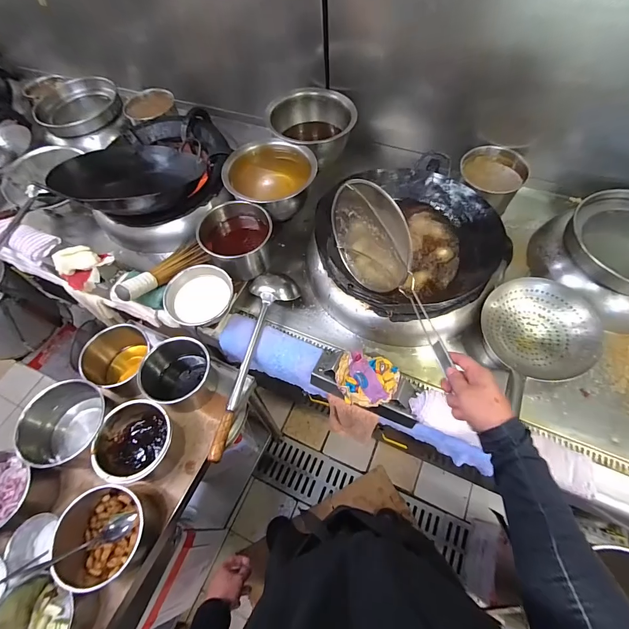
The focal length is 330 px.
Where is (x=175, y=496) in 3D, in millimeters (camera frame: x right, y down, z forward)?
(-293, 385, 698)

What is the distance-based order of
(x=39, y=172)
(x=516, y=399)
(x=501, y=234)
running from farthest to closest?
(x=39, y=172)
(x=501, y=234)
(x=516, y=399)

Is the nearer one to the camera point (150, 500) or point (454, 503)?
point (150, 500)

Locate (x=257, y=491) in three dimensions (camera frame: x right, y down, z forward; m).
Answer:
(-0.240, 0.741, 1.380)

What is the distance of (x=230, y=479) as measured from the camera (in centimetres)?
117.9

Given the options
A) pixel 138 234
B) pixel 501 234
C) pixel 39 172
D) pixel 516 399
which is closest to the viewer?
pixel 516 399

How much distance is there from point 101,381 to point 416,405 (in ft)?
2.501

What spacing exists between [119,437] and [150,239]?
64.0 centimetres

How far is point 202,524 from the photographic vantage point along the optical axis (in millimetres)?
1118

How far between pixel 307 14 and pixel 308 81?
0.172 m

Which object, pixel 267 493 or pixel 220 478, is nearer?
pixel 220 478

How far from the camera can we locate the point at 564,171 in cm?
113.0

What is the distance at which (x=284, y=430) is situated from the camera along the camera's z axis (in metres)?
1.471

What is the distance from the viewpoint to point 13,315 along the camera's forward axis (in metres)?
1.206

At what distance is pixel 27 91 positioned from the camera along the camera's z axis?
1.397m

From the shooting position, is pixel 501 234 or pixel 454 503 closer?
pixel 501 234

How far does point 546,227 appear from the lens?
3.123 feet

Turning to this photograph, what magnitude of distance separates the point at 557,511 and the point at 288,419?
1209mm

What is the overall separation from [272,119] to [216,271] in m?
0.584

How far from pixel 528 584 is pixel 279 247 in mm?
903

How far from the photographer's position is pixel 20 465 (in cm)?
67.5

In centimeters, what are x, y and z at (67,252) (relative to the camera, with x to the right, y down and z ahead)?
(-67.8, -17.0, 90.5)

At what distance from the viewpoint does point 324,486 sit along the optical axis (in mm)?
1378
